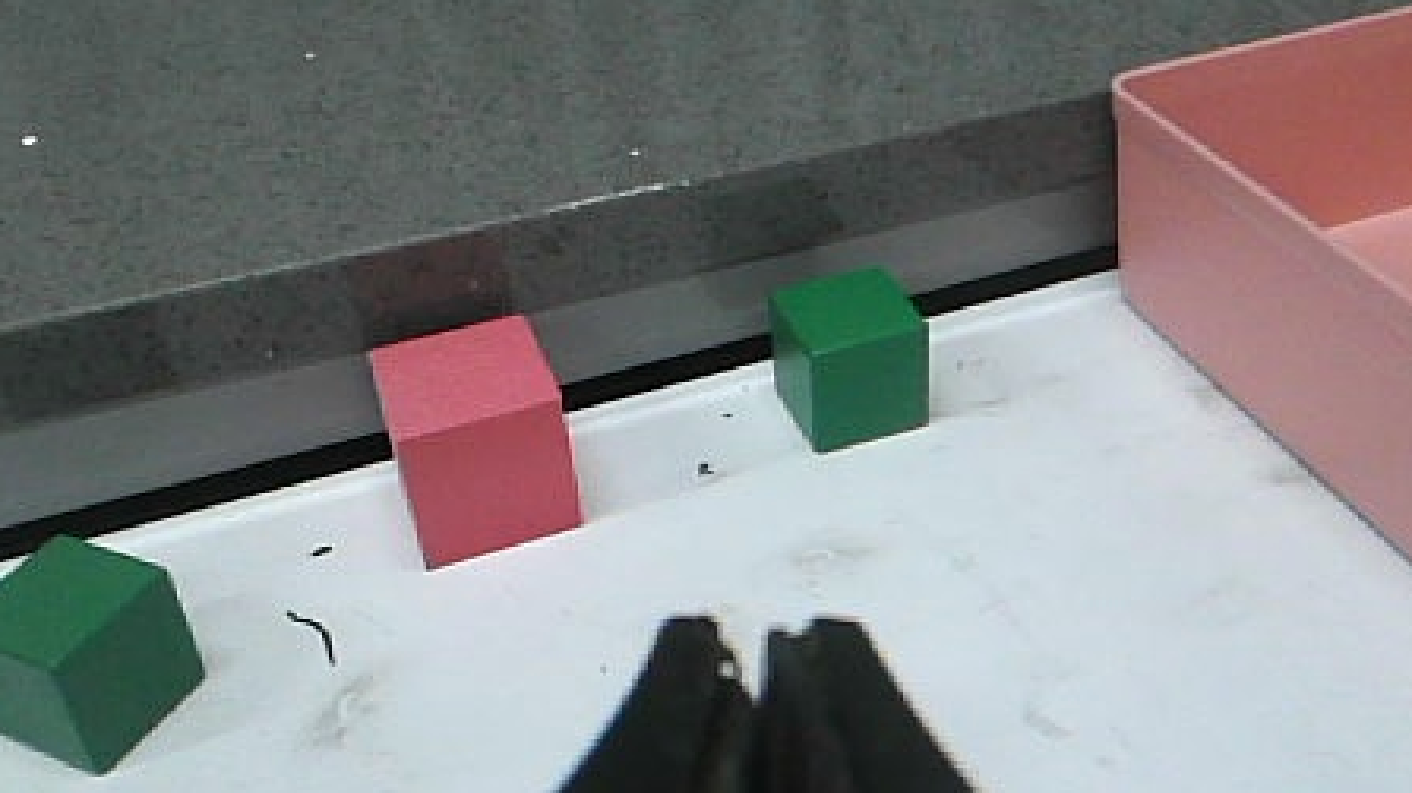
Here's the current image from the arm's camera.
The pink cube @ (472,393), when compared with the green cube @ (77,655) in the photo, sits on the right.
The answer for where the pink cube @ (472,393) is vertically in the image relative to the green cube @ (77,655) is up.
